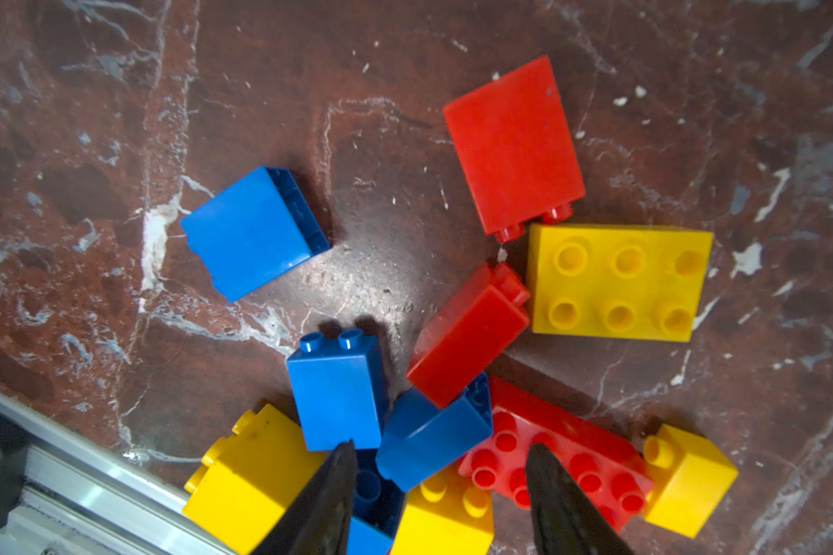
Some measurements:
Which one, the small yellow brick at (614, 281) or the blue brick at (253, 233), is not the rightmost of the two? the blue brick
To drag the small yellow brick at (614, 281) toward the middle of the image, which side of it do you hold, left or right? left
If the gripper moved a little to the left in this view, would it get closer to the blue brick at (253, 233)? yes
